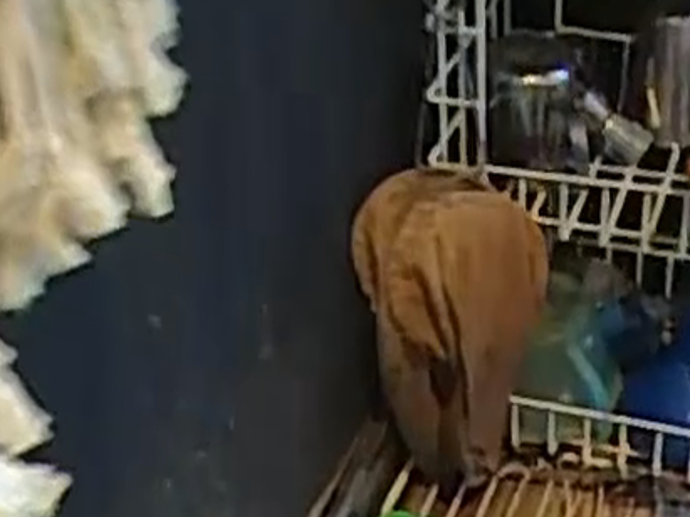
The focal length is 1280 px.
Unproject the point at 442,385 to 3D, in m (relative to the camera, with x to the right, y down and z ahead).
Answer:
(0.064, 0.083, 0.836)

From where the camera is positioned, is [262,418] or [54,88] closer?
[54,88]

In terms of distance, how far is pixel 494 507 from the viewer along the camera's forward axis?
914 millimetres

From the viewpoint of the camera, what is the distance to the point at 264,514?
2.504 feet

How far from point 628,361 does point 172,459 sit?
421mm

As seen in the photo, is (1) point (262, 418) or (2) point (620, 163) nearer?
(1) point (262, 418)

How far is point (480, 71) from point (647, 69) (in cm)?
20.1

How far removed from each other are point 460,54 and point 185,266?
302mm

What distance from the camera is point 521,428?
3.005 feet

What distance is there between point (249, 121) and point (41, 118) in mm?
664

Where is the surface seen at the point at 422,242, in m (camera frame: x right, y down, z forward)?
(0.049, -0.010, 0.806)

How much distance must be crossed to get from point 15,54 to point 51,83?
0.047ft

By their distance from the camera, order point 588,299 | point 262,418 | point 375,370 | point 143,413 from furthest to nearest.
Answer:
point 588,299 > point 375,370 > point 262,418 > point 143,413

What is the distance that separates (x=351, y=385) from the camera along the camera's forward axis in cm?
82.0

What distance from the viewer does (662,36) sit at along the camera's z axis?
914 mm

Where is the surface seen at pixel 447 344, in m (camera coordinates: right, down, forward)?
(0.066, 0.056, 0.821)

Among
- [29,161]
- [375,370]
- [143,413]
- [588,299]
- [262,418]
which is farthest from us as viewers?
[588,299]

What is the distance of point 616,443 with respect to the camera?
90.9 centimetres

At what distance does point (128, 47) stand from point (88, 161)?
0.122 feet

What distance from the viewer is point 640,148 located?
930 mm

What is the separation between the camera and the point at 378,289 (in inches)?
32.41

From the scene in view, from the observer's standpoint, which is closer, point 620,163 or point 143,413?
point 143,413

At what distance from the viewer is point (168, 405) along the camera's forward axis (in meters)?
0.635
